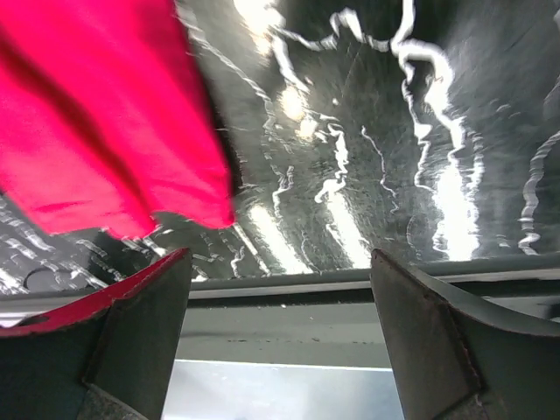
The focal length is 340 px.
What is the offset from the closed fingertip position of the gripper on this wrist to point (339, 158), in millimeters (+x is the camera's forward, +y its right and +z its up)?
(31, 31, 48)

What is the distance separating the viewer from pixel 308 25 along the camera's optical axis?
137 mm

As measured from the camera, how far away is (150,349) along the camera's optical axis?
0.104 meters

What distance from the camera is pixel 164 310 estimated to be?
11.6 centimetres

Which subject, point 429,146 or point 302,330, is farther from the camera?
point 302,330

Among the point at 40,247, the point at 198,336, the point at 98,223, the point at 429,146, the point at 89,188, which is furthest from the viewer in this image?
the point at 198,336

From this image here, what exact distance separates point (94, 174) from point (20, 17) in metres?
0.080

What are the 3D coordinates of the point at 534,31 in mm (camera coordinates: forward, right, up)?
(123, 91, 66)

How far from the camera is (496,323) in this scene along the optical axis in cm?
7.2

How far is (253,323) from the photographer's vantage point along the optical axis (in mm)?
335

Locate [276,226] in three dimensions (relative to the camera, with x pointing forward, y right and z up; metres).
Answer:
(0.229, -0.005, -0.008)

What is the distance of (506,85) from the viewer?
13.8 centimetres

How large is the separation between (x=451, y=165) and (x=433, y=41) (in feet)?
0.205

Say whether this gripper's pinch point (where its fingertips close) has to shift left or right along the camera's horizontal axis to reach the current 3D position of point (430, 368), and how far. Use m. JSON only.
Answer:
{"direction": "right", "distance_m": 0.041}

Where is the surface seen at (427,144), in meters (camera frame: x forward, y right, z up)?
(0.164, 0.069, 0.033)

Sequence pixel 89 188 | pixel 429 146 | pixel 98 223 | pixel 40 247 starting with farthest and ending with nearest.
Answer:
pixel 40 247 → pixel 98 223 → pixel 89 188 → pixel 429 146

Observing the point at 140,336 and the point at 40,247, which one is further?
the point at 40,247

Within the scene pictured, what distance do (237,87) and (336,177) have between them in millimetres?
70

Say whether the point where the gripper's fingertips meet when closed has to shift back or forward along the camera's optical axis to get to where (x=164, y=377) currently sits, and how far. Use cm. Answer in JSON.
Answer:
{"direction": "back", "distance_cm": 3.3}

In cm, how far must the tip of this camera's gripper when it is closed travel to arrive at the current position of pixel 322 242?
8.7

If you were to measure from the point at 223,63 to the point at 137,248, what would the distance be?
18.6 cm

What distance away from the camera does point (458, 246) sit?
0.208 metres

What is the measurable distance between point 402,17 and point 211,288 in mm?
254

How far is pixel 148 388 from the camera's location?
4.03 inches

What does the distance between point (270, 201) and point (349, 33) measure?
106mm

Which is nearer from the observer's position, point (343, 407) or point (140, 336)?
point (140, 336)

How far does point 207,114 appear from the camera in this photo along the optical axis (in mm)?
171
